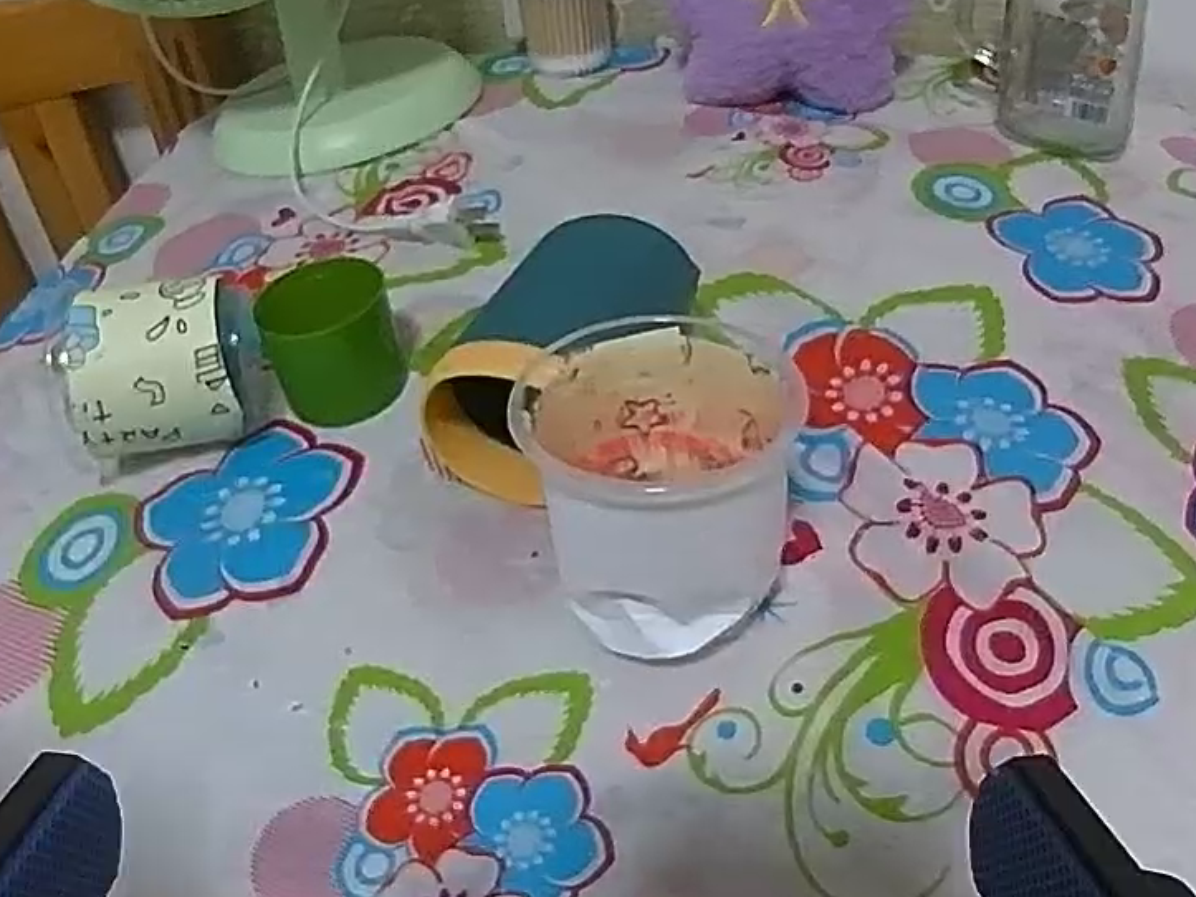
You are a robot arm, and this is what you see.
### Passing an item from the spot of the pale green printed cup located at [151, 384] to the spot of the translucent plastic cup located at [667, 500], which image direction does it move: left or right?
right

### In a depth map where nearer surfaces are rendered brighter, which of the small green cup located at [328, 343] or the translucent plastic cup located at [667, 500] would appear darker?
the small green cup

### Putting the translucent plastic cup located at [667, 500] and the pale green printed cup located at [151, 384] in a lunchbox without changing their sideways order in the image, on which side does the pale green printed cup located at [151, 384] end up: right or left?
left

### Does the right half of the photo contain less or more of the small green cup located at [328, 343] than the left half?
less

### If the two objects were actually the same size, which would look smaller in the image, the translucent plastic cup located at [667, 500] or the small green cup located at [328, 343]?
the small green cup

